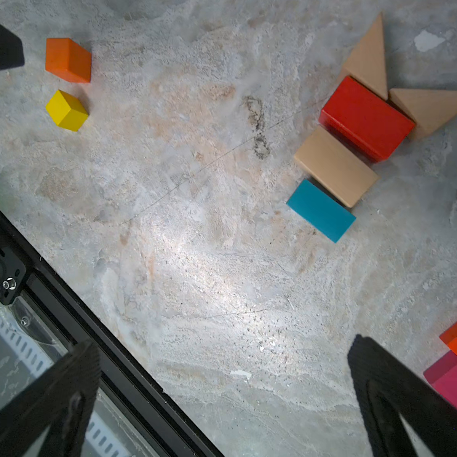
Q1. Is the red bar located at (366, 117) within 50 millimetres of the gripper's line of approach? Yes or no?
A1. no

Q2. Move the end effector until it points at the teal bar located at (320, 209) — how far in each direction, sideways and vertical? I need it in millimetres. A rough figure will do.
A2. That's 79 millimetres to the right and 6 millimetres up.

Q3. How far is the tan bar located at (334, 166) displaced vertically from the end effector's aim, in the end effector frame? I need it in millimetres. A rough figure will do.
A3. That's 37 millimetres up, gripper frame.

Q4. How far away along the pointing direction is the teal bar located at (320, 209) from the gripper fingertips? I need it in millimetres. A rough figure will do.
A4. That'd be 131 millimetres.

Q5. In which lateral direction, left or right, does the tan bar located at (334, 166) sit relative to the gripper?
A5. Right, as far as I can tell.

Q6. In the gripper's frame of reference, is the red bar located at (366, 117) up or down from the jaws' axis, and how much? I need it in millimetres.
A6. The up/down move of the end effector in its own frame that lines it up with the red bar located at (366, 117) is 70 millimetres up.

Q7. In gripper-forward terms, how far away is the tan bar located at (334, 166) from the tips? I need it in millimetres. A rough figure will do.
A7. About 135 millimetres along the axis.

